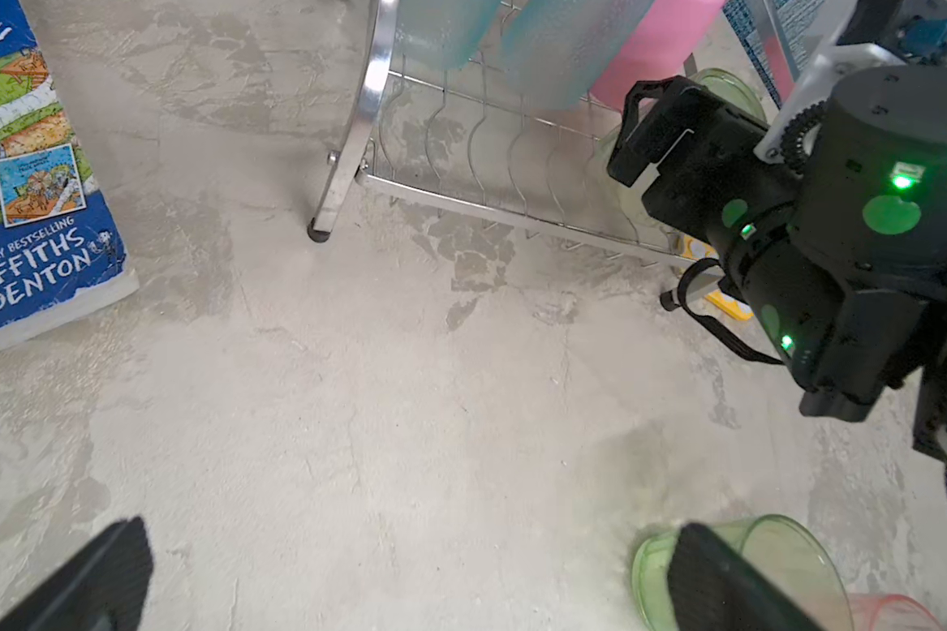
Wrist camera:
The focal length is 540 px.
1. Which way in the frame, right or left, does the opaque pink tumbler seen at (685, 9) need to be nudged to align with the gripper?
Left.
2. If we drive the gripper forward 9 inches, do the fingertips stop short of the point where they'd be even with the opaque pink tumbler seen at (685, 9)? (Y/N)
Y.
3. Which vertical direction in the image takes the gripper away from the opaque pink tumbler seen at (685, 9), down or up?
Down.
